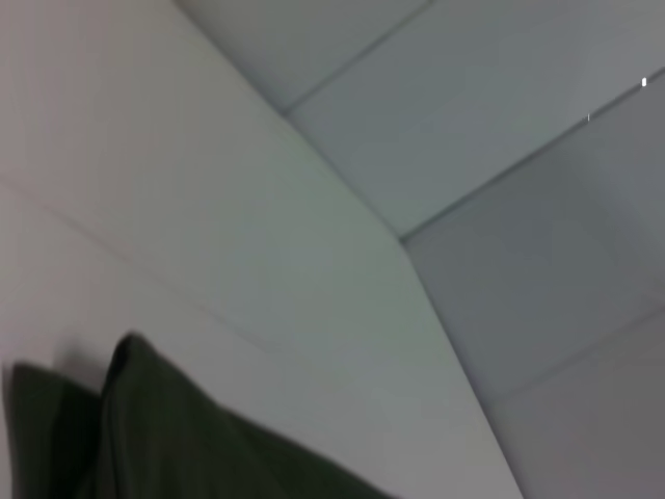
the surface at (197, 219) observed depth - 48.2 cm
the surface at (400, 50) or the shirt at (136, 438) in front - the shirt at (136, 438)
the surface at (296, 46) camera distance - 94.1 cm
depth of the surface at (321, 105) - 101.8 cm
straight-line distance the shirt at (136, 438) to the surface at (494, 406) - 81.5 cm
distance from the surface at (197, 219) to the surface at (321, 105) - 58.4 cm
the surface at (493, 243) z-depth - 114.0 cm
